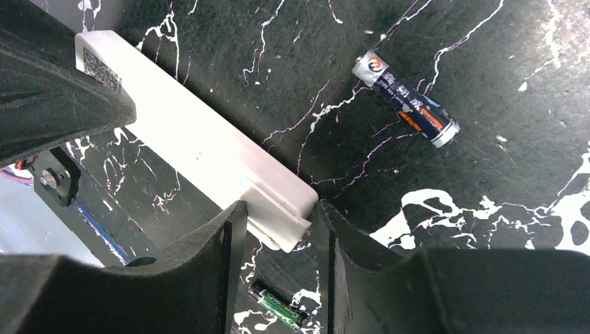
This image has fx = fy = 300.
<question>Along the viewing direction, how far away is the spot at (550, 140), in centimetres? Digits only.</question>
<answer>9.7</answer>
<question>What distance separates the spot at (168, 282) from the camera, in centimetres? Digits only.</question>
<answer>5.6</answer>
<question>Which one is less deep in the scene, the spot at (182, 246) or the spot at (20, 30)?</question>
<answer>spot at (182, 246)</answer>
<question>Give me the range from the camera to the spot at (406, 218). Give it in centimetres. Digits only.</question>
<answer>13.4</answer>
<question>In three-dimensional space, how far apart are the spot at (168, 282) and the spot at (20, 30), in centimetres? Digits only.</question>
<answer>17.6</answer>
